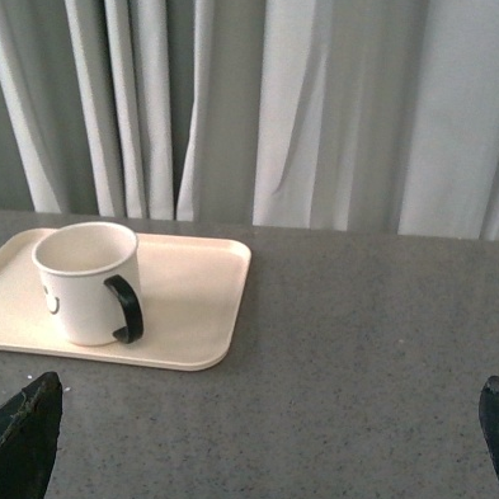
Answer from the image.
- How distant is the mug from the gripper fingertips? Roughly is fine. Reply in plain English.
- From the fingertips, the distance to the mug comes to 14 in.
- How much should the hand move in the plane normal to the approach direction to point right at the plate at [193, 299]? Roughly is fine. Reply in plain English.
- To line the gripper up with the plate at [193, 299] in its own frame, it should move 2 in left and 9 in down.
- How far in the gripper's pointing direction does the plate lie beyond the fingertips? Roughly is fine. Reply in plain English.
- Only counting the approach direction, the plate is forward of the fingertip plane by 15 in.
